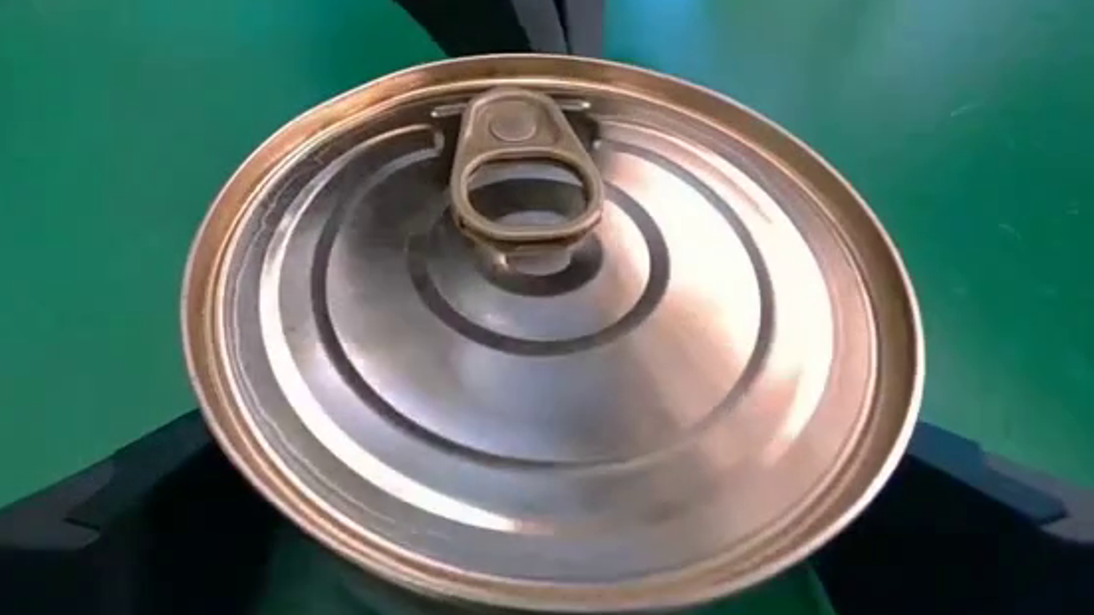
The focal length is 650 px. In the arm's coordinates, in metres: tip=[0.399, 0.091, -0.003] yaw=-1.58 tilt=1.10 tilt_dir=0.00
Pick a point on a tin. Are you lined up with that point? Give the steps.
Tin: at (548, 308)
Going straight down, the gripper lands at: (534, 400)
Gap right in the image ≈ -0.001 m
Gap up in the image ≈ -0.011 m (as if seen from straight overhead; perspective puts the point's pixel above the landing spot)
Image right, in the arm's axes = (cos(yaw), sin(yaw)) = (cos(-1.58), sin(-1.58)) = (-0.009, -1.000)
Image up, in the arm's axes = (-sin(yaw), cos(yaw)) = (1.000, -0.009)
Move = gap right · image right + gap up · image up = -0.001 · (-0.009, -1.000) + (-0.011) · (1.000, -0.009) = (-0.011, 0.001) m
Goal = tip + move = (0.399, 0.091) + (-0.011, 0.001) = (0.388, 0.092) m
Length of the move = √((-0.011)² + 0.001²) = 0.011 m
Lined up (within 0.02 m)? 0.011 < 0.02, so yes
